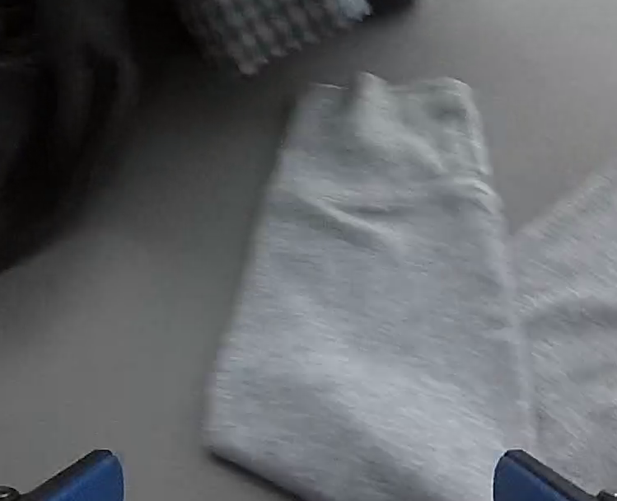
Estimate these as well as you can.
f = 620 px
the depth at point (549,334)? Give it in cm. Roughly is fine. 23 centimeters.
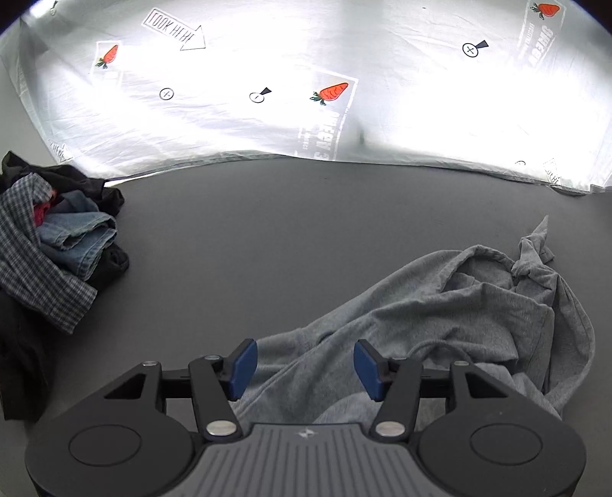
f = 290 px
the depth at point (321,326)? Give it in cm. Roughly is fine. 31 centimeters.
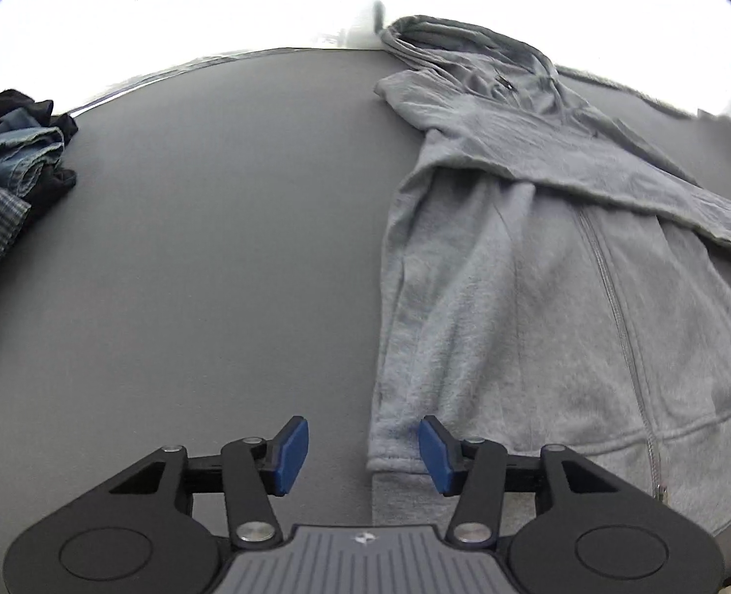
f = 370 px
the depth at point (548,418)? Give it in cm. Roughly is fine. 17 centimeters.
